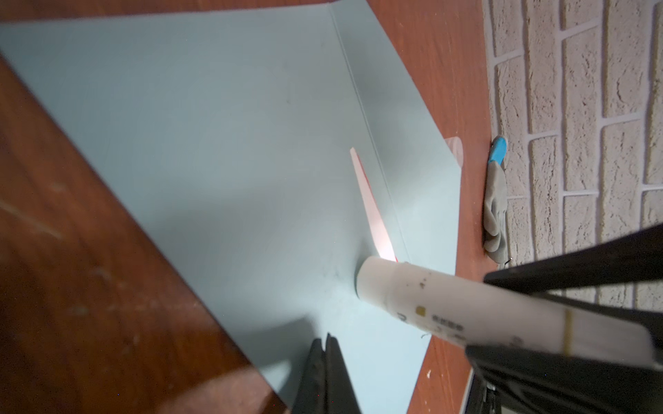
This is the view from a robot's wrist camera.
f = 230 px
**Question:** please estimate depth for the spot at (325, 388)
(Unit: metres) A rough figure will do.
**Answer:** approx. 0.07 metres

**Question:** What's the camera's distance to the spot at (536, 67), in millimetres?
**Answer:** approx. 429 millimetres

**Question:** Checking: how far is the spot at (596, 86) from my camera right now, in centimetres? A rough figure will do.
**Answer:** approx. 39 centimetres

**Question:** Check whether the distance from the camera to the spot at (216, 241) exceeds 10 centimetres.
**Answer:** no

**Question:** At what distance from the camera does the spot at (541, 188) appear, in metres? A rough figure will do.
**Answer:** approx. 0.48 metres

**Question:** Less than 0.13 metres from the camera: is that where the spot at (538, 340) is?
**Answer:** yes

